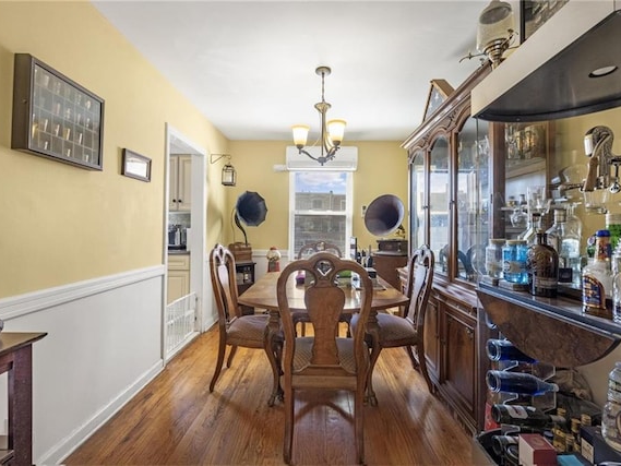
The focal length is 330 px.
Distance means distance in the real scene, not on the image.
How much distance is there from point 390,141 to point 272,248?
220cm

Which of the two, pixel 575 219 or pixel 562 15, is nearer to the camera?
pixel 562 15

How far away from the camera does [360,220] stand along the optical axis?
183 inches

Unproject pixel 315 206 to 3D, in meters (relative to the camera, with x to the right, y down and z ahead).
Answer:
(0.08, -0.38, 4.76)

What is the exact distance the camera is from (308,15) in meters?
1.87

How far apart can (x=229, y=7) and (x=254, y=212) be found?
277cm

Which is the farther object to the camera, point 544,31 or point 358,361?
point 358,361

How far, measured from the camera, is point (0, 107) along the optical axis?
4.42ft

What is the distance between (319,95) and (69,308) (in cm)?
247

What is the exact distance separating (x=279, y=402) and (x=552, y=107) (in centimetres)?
215

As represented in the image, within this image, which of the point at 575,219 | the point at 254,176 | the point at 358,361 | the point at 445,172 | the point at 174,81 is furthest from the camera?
the point at 254,176

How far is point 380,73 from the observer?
258 centimetres

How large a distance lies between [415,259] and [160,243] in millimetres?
2023

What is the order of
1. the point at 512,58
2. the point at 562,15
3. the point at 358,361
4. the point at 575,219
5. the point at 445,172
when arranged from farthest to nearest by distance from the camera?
the point at 445,172, the point at 358,361, the point at 575,219, the point at 512,58, the point at 562,15

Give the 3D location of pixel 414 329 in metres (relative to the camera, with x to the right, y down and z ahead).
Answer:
(0.71, 0.66, 2.27)

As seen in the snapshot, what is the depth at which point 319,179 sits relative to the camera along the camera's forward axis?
4.74 metres

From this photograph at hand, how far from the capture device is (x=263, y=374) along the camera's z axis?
2642 millimetres

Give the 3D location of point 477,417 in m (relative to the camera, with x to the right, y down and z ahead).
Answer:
(0.76, 0.83, 1.48)

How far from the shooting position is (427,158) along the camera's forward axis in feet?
8.50

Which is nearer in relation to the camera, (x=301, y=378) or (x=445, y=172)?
(x=301, y=378)

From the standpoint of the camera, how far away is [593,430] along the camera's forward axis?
891mm

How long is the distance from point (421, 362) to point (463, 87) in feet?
5.81

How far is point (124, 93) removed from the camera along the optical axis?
2217 mm
